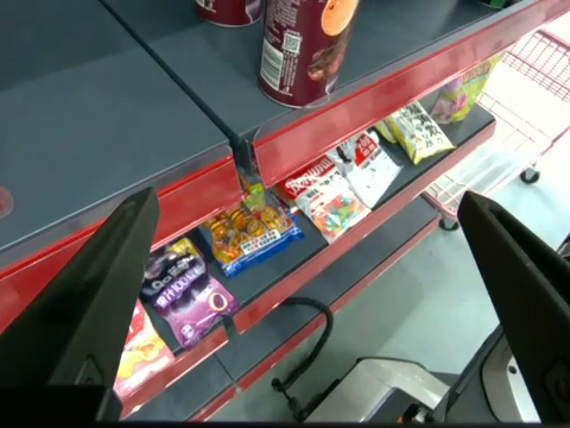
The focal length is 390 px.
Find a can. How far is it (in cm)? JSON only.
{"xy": [308, 24], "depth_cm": 26.8}
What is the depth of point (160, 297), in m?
0.634
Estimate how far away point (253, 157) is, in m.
0.303
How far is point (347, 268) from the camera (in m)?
1.201
